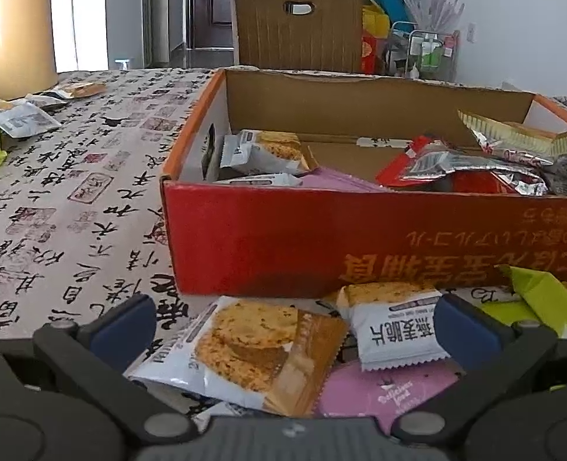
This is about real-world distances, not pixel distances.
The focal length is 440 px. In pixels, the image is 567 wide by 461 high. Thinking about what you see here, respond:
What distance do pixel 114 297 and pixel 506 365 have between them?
7.98 inches

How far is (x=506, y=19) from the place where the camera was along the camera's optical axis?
4.539ft

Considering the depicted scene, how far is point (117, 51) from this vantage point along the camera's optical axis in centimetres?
261.7

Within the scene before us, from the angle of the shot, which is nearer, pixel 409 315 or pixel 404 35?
pixel 409 315

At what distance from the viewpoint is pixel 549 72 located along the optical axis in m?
1.157

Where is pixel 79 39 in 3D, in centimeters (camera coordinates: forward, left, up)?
(237.9, 132.4, 119.0)

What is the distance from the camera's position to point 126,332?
115 millimetres

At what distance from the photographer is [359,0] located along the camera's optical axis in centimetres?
112.4

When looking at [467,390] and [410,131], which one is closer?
[467,390]

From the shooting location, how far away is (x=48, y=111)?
48.4 cm

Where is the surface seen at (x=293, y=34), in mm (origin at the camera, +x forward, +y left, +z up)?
(1117, -26, 539)

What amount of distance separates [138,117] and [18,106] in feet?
0.479

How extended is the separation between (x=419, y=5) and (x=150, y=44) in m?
2.195

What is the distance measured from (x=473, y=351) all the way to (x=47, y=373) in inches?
4.15

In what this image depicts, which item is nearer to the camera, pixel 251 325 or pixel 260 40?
pixel 251 325

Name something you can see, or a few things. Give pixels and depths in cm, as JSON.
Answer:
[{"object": "pink packet", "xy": [385, 390], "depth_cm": 15.8}, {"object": "cracker packet", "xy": [257, 348], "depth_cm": 16.7}, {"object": "red cardboard box", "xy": [363, 245], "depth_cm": 20.9}, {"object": "green packet", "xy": [550, 301], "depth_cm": 18.5}, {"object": "white packet", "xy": [392, 326], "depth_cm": 17.1}, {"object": "brown carton", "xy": [299, 18], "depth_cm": 110.7}]

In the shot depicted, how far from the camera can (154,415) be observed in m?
0.064

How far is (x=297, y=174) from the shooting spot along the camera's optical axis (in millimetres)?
327
